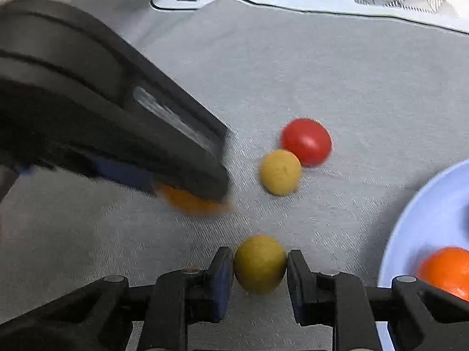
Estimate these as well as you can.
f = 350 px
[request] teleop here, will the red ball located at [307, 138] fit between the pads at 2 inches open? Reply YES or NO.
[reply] YES
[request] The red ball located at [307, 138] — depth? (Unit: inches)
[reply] 8.7
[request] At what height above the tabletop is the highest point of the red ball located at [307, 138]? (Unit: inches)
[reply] 0.8
